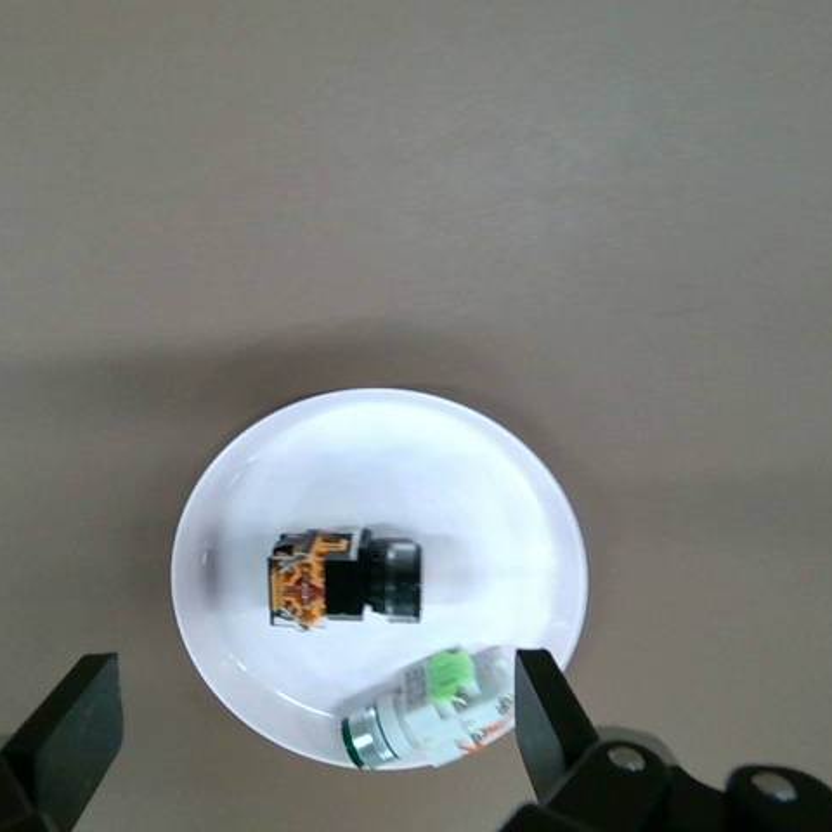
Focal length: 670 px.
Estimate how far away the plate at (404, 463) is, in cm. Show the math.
Real span: about 18.3 cm
Edge pixels: (188, 648), (552, 476)
Span in the image = sqrt((552 - 188)^2 + (648 - 476)^2) = 403 px
Depth = focal length * real span / span in the image = 670 * 18.3 / 403 = 30.4 cm
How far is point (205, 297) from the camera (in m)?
0.293
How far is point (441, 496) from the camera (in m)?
0.305
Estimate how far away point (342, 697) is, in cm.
32.8
